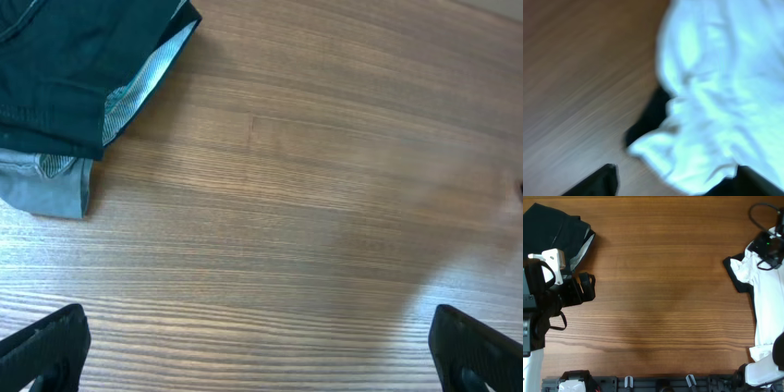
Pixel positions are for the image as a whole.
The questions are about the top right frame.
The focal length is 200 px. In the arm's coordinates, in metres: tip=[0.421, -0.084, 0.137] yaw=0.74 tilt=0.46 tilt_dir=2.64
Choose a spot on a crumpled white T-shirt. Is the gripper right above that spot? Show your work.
Crumpled white T-shirt: pixel (771, 82)
Where the gripper would land: (695, 131)
Gap right in the image ≈ 0.084 m
Gap up in the image ≈ 0.056 m
Image right, in the arm's axes = (cos(yaw), sin(yaw)) = (cos(0.74), sin(0.74)) = (0.738, 0.674)
Image up, in the arm's axes = (-sin(yaw), cos(yaw)) = (-0.674, 0.738)
Move = gap right × image right + gap up × image up = 0.084 × (0.738, 0.674) + 0.056 × (-0.674, 0.738) = (0.024, 0.098) m
Goal = tip + move = (0.421, -0.084) + (0.024, 0.098) = (0.445, 0.014) m
Distance to move = √(0.024² + 0.098²) = 0.101 m
Lined up (within 0.02 m)? 0.101 ≥ 0.02, so no
